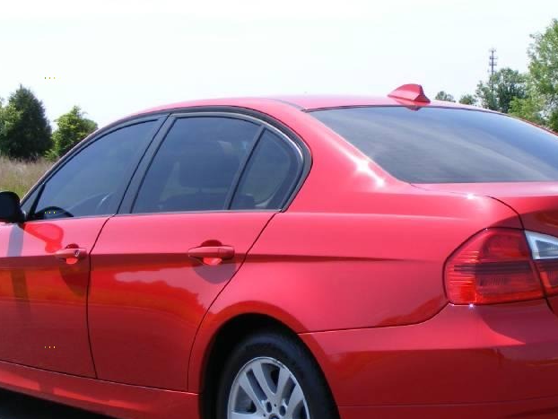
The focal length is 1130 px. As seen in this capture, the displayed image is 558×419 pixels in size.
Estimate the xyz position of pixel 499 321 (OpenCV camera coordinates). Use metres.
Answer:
(0.70, 0.36, 3.55)

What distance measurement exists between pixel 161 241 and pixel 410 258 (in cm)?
136

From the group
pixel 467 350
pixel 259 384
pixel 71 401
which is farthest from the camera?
pixel 71 401

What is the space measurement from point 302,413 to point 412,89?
1.86 m

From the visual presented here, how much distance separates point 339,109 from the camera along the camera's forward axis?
4.77 metres

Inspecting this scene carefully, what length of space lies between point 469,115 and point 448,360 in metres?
1.82

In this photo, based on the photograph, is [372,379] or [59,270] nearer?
[372,379]

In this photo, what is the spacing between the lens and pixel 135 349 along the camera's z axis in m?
4.78

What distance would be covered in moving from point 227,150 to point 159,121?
0.64m

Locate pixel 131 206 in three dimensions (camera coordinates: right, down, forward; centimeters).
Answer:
(-66, -1, 512)

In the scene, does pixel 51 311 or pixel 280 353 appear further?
pixel 51 311

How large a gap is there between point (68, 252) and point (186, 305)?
0.98m

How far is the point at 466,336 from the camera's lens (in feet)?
11.6

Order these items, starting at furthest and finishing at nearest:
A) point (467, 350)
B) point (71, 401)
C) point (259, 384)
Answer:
point (71, 401), point (259, 384), point (467, 350)

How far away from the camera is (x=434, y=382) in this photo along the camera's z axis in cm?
361

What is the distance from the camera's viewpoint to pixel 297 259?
4.05 metres

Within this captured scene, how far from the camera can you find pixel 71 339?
5211mm

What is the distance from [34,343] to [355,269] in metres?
2.25

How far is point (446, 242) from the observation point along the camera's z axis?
12.0ft

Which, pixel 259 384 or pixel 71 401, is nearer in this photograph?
pixel 259 384

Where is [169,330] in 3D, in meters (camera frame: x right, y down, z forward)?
(-0.44, 0.49, 4.58)

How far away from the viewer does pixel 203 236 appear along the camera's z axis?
4.52 m

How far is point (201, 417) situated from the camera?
4486 mm
